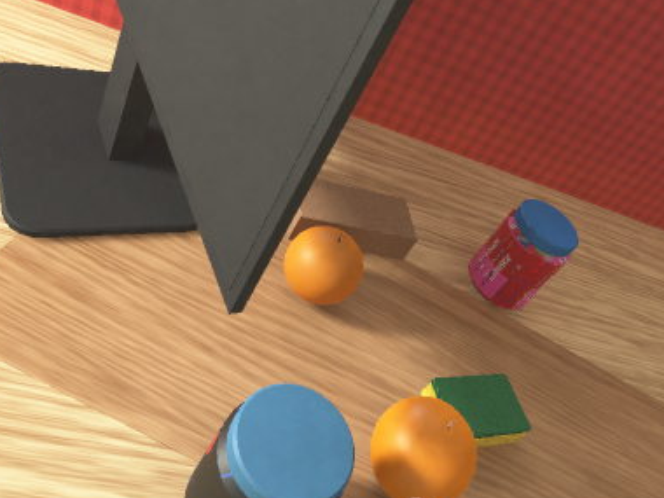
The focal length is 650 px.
Which object, the box near 359,217 or the jar near 268,477, has more distance to the camera?
The box

Which object, pixel 567,163 or pixel 341,290, has more distance to the camera?
Pixel 567,163

Which object, pixel 65,130 or pixel 315,444, has more distance to the camera?
Pixel 65,130

Which object, pixel 161,474 or the sponge near 483,406, has more distance to the camera?
The sponge near 483,406

How far into the scene is pixel 13,86, counting from the camera?
Approximately 24.4in

distance camera pixel 371,388
Approximately 22.6in

If you measured straight from the jar near 268,477 to the sponge near 483,406 with a ruler, what would you get?
Approximately 10.3in

